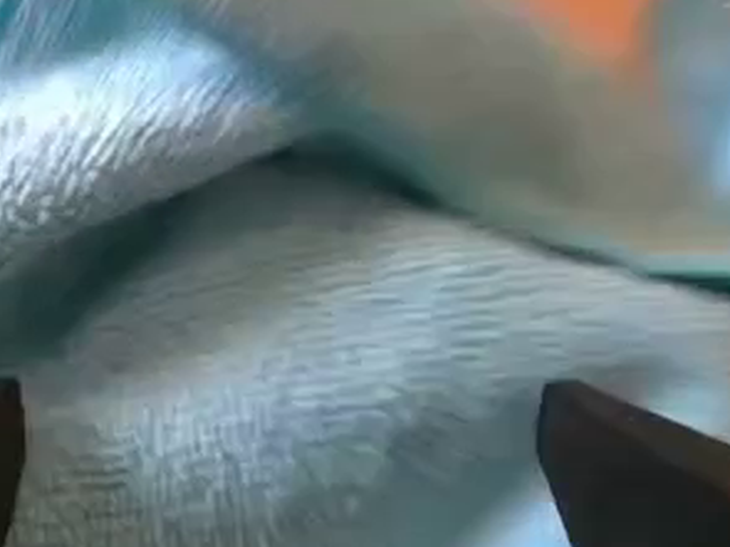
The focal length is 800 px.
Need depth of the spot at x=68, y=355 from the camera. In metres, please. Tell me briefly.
The depth of the spot at x=68, y=355 is 0.123 metres.

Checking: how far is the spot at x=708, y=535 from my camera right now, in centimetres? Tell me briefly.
The spot at x=708, y=535 sits 8.2 centimetres from the camera.

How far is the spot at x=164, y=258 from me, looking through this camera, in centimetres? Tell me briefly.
Seen from the camera, the spot at x=164, y=258 lies at a depth of 12.9 centimetres.

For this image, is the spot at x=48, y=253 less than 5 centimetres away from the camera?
no

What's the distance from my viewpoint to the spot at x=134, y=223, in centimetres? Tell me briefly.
Relative to the camera, the spot at x=134, y=223 sits at a depth of 12.6 centimetres.

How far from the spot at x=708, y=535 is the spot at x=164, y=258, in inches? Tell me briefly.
The distance from the spot at x=164, y=258 to the spot at x=708, y=535 is 3.3 inches.

